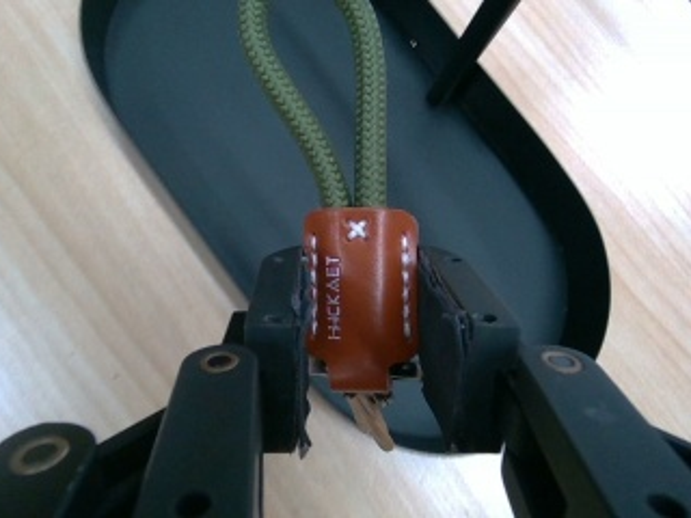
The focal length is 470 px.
[INFO] d(the brown leather key fob located at column 361, row 296, the spot at pixel column 357, row 374): 15 millimeters
[INFO] viewer distance to the dark oval tray located at column 556, row 249: 248 millimeters
[INFO] distance the spot at pixel column 545, row 35 to the dark oval tray located at column 556, row 249: 122 millimeters
[INFO] sensor-to-brown leather key fob located at column 361, row 296 distance: 94 millimeters
[INFO] measured depth of the spot at pixel column 344, row 169: 237 millimeters
